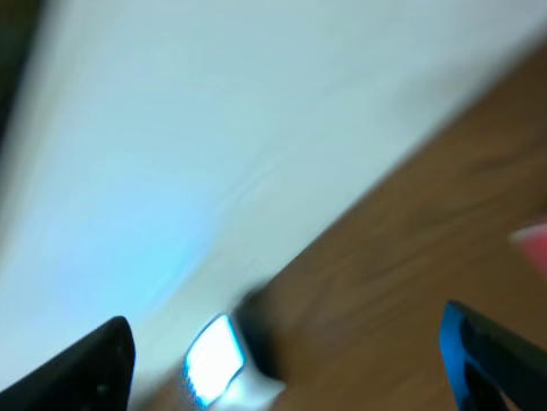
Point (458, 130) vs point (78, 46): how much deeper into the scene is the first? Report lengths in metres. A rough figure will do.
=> In this image, point (458, 130) is behind point (78, 46) by roughly 0.12m.
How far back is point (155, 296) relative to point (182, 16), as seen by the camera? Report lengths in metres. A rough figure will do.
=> The range offset of point (155, 296) beyond point (182, 16) is 0.25m.
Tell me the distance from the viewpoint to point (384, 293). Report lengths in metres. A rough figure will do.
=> Point (384, 293) is at a depth of 0.40m.
